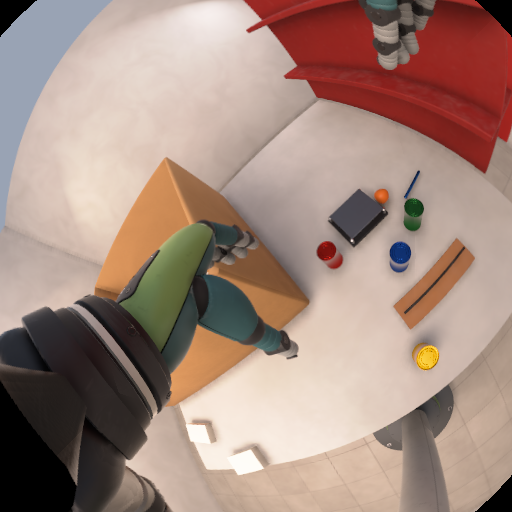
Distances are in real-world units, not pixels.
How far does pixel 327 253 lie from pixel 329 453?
142.7 cm

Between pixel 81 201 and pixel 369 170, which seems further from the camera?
pixel 81 201

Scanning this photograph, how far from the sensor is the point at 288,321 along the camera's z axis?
2.134ft

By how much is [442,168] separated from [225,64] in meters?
2.165

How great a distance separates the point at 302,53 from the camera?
642mm

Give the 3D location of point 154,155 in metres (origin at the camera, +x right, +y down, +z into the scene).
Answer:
(-1.123, -1.112, 1.863)

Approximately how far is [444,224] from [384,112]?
587mm

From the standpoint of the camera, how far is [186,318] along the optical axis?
8.0 cm

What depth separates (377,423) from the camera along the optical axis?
37.0 centimetres

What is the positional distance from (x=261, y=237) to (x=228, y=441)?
36.31 inches

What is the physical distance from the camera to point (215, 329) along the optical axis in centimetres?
10.2

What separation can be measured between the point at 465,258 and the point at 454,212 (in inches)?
6.15

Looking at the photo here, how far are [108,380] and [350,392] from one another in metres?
0.646

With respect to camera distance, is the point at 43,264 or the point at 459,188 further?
the point at 43,264

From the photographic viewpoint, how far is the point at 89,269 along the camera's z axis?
2219mm

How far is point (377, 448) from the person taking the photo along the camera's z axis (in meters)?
0.701

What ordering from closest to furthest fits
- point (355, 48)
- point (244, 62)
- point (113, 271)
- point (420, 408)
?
point (355, 48) < point (420, 408) < point (113, 271) < point (244, 62)

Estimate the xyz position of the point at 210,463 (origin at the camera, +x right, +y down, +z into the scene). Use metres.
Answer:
(-0.222, 1.012, 0.600)

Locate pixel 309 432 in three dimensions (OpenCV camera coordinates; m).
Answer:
(0.175, 0.578, 0.471)

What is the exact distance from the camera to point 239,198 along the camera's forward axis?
1044 millimetres

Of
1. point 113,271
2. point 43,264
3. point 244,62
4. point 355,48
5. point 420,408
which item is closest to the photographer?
point 355,48

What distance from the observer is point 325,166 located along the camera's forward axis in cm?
77.6

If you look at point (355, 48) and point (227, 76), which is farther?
point (227, 76)
